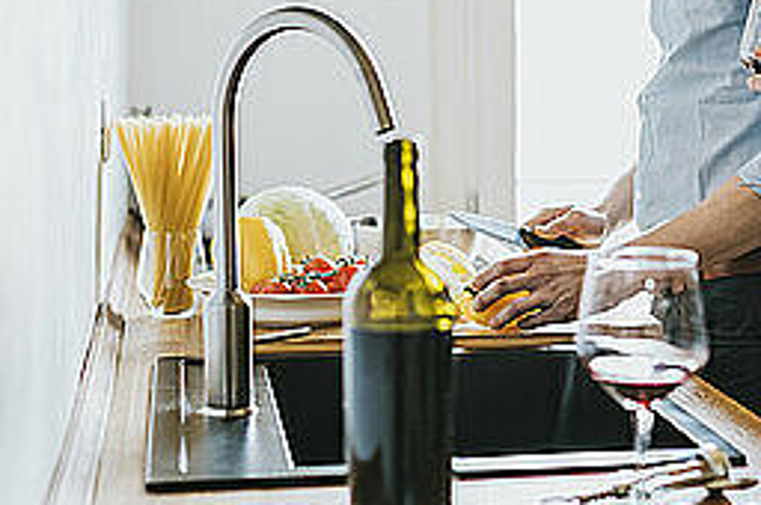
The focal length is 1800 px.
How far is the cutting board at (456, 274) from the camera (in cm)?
195.3
